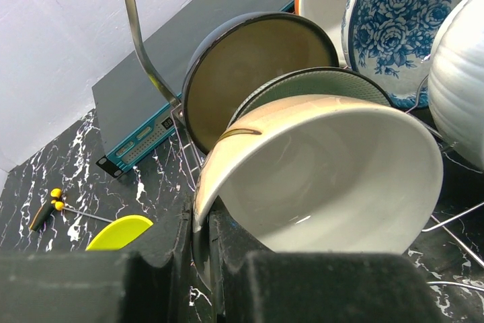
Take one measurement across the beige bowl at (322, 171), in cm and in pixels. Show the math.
Physical size ≈ 10.6 cm
Opposite edges: (194, 200), (441, 159)
Size in pixels = √((441 - 194)² + (200 - 159)²) = 250 px
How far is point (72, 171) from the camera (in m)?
0.548
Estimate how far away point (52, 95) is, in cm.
66.9
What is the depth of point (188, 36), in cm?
51.0
